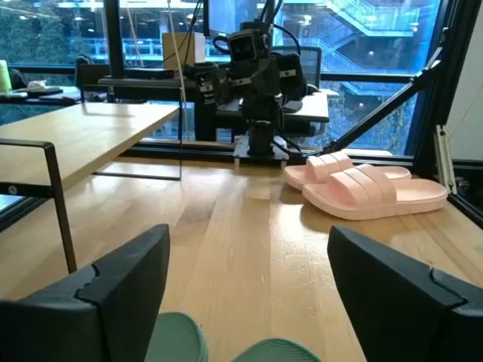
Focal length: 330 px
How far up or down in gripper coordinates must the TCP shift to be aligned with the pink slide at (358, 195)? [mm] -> 132 mm down
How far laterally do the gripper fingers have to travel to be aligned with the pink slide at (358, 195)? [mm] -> 199 mm right
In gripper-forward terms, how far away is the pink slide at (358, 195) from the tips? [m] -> 0.370 m
